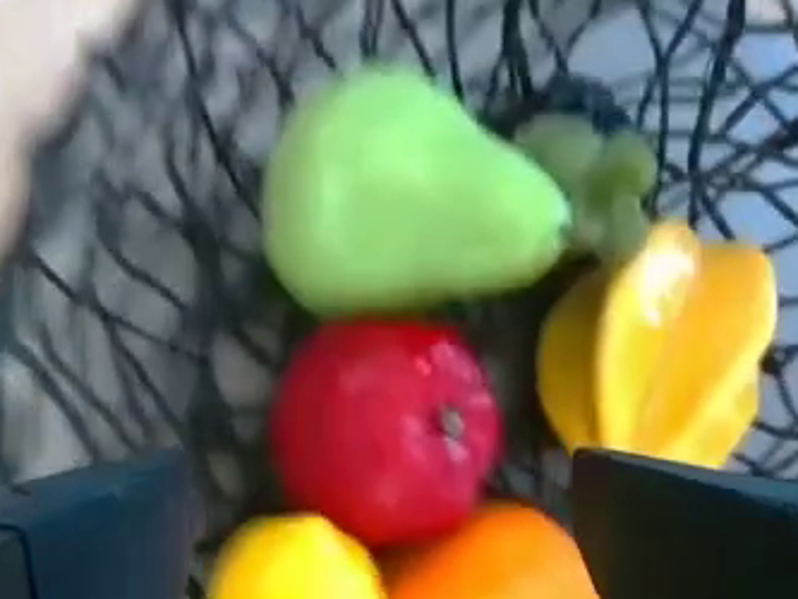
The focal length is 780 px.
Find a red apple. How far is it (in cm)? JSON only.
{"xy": [387, 415], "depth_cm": 21.7}
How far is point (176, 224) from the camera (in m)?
0.276
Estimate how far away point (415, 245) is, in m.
0.213
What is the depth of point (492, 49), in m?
0.319
